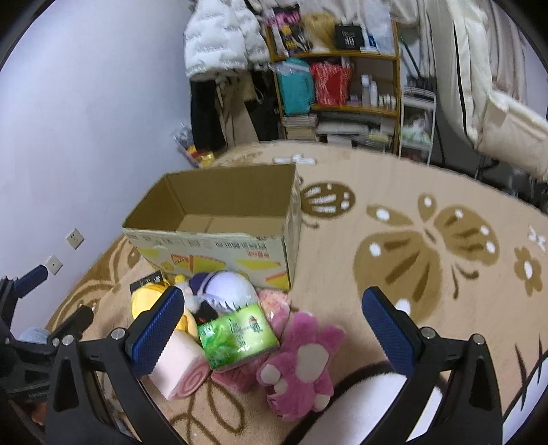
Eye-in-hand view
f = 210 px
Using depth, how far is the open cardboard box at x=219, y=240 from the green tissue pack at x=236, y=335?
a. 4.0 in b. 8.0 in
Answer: a. 4.0 in
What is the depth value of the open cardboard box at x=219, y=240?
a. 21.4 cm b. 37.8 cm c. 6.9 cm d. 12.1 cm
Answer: a. 21.4 cm
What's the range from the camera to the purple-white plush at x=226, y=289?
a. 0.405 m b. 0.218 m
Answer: b. 0.218 m
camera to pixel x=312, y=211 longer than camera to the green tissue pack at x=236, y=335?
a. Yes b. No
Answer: a. Yes
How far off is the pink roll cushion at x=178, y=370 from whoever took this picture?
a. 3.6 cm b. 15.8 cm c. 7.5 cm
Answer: b. 15.8 cm
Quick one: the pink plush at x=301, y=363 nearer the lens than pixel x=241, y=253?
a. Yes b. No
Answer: a. Yes
